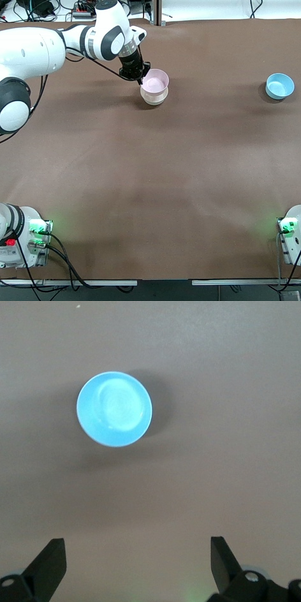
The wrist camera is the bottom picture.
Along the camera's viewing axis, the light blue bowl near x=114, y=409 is 43 centimetres out.
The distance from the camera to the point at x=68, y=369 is 42 centimetres.
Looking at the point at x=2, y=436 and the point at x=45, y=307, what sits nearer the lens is the point at x=45, y=307.
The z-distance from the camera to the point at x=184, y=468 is 47 centimetres.
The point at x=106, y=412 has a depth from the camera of 44 centimetres.
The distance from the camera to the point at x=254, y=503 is 49 centimetres.
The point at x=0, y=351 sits 41 centimetres from the camera.
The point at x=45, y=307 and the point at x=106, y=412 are 19 centimetres apart.
